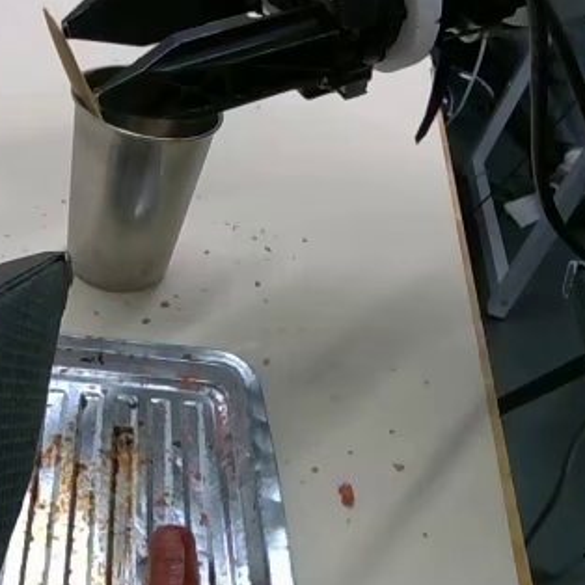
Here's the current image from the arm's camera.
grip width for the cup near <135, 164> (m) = 0.05
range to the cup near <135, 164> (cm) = 27
